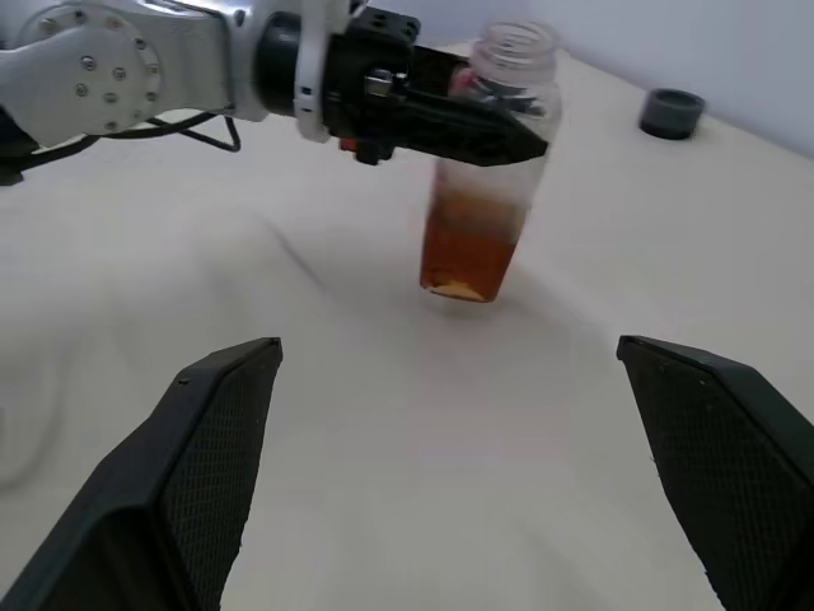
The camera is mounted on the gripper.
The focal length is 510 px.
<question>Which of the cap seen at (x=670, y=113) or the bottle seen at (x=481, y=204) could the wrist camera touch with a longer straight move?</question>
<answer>the cap</answer>
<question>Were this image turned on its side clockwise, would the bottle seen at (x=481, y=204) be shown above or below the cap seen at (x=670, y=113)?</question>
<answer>above</answer>
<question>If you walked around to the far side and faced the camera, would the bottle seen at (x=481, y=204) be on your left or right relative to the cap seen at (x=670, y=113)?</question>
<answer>right</answer>
